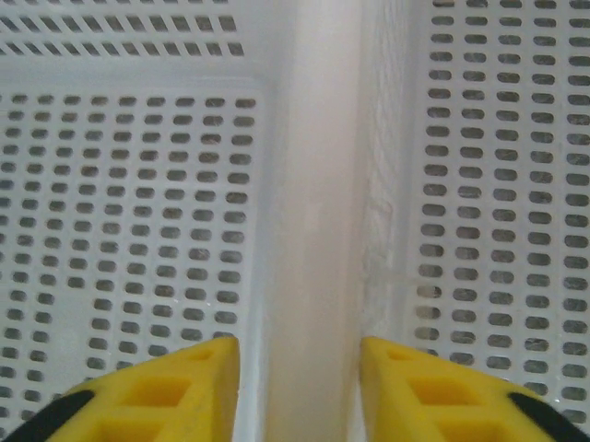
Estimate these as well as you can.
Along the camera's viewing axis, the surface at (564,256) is 161 millimeters out.
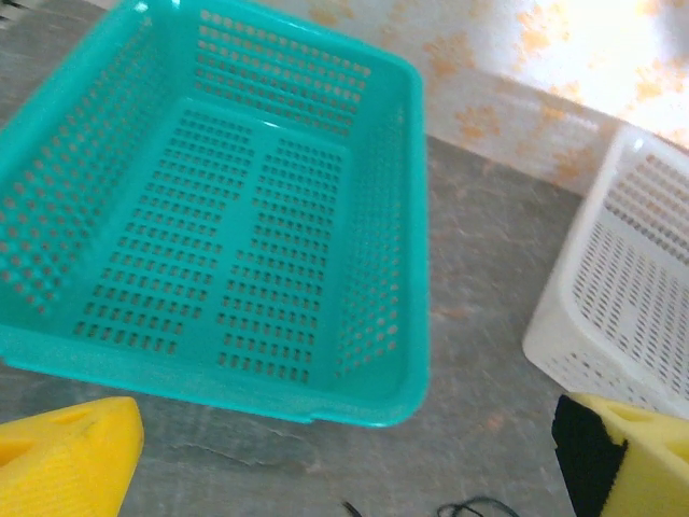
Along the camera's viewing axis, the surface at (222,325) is 320 millimeters out.
